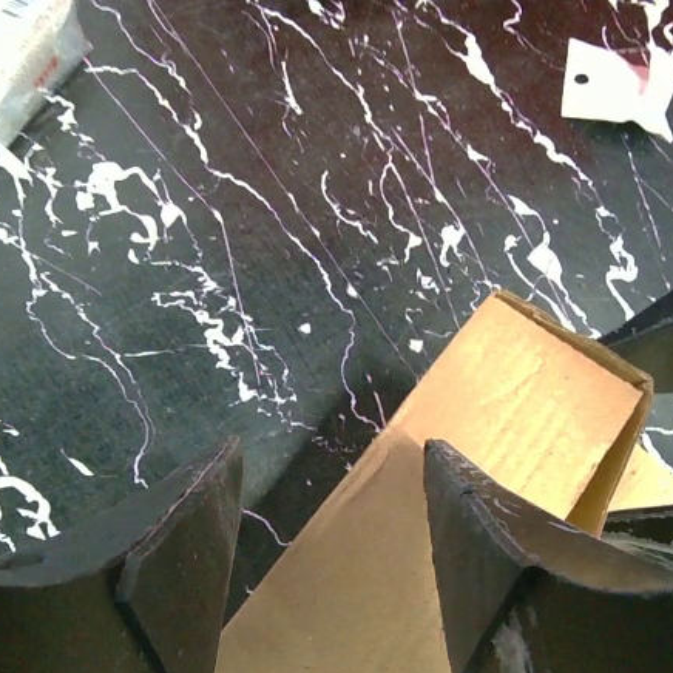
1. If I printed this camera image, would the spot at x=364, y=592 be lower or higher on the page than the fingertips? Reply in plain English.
The spot at x=364, y=592 is lower in the camera image.
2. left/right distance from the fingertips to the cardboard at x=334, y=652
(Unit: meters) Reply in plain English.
The arm's lateral step to align the jaws with the cardboard at x=334, y=652 is 0.001 m right.
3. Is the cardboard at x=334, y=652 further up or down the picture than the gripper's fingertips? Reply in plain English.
The cardboard at x=334, y=652 is further down in the picture.
